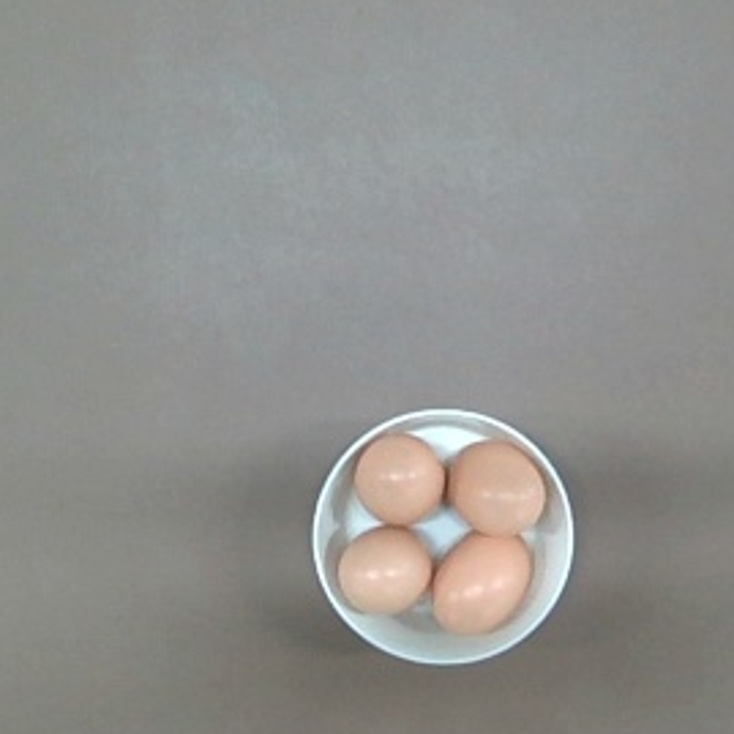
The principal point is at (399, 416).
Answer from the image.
Give three numbers, x, y, z, in inches: the position of the egg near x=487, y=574 relative to the camera, with axes x right, y down, z forward.
(1.6, 2.9, 19.2)
